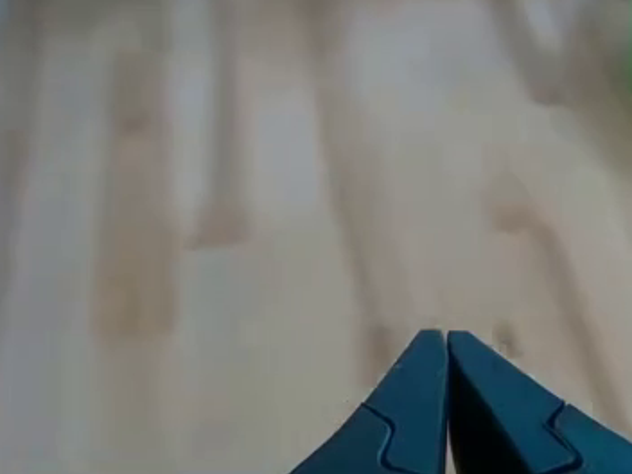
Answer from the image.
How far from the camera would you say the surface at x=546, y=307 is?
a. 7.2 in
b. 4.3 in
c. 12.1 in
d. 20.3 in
c
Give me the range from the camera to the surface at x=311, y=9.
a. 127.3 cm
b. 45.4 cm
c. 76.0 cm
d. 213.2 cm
b
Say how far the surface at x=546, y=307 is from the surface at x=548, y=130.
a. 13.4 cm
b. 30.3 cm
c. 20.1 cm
a
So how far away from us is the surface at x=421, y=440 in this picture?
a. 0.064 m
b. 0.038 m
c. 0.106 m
a
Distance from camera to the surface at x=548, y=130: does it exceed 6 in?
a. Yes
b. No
a
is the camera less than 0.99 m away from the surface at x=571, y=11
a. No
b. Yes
b
